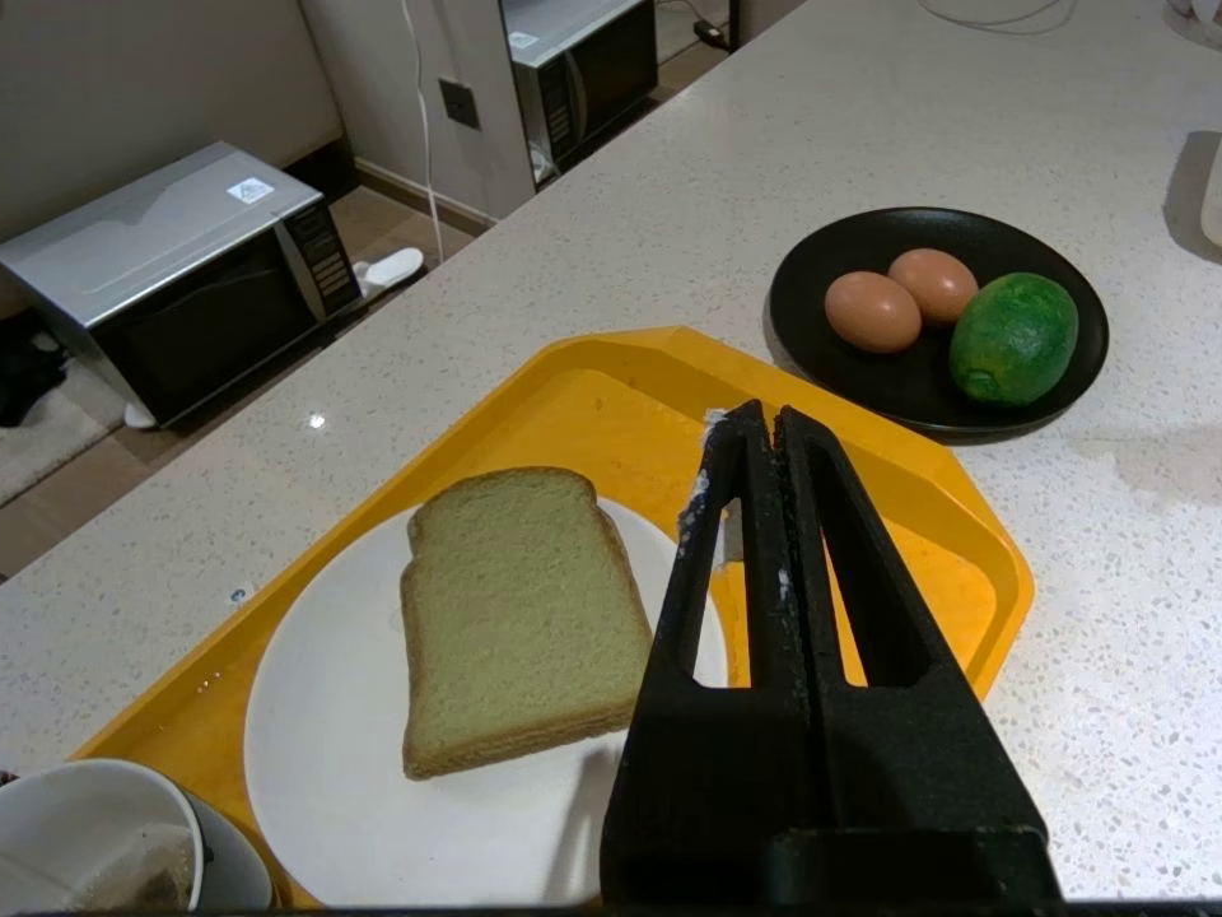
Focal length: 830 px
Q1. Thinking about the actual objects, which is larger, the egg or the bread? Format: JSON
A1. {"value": "bread"}

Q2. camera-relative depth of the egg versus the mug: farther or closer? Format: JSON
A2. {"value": "farther"}

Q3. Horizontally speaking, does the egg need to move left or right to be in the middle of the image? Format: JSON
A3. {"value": "left"}

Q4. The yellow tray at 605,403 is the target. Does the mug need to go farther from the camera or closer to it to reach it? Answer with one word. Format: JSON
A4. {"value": "farther"}

